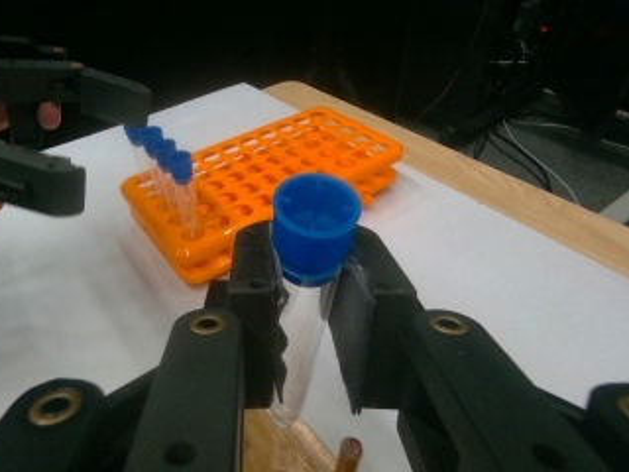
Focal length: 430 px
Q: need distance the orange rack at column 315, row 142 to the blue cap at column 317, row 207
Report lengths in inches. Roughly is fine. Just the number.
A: 14
